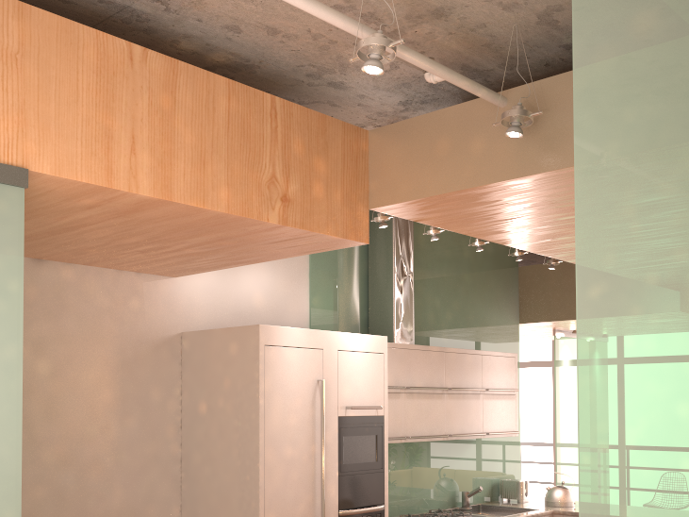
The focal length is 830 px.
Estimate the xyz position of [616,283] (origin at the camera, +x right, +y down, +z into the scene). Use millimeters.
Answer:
(722, 69, 2257)

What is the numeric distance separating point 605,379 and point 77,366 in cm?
327

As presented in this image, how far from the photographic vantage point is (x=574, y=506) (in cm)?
735

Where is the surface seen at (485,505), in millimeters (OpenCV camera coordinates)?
(1297, 2244, 7449)

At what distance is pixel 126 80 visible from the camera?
323cm

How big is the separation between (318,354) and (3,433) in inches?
104

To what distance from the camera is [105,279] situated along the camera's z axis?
15.9ft

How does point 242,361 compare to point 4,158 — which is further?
point 242,361

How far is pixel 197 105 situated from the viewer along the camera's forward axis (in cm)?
348

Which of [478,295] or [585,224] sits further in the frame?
[478,295]

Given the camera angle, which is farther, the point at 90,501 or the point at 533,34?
the point at 90,501

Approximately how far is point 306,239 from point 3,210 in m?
1.63

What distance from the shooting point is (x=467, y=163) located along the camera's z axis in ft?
12.8

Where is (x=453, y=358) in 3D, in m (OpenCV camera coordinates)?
(0.89, 0.82, 6.78)

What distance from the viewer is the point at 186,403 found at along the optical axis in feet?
16.8

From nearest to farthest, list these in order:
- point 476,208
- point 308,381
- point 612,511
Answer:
1. point 612,511
2. point 476,208
3. point 308,381

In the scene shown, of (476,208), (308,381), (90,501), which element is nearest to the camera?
(476,208)

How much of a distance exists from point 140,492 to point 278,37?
2.74 metres

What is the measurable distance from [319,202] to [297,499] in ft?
6.18

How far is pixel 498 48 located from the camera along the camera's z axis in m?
3.91

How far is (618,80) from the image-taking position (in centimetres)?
234

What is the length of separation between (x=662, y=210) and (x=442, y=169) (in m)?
1.84

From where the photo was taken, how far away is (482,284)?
26.1ft
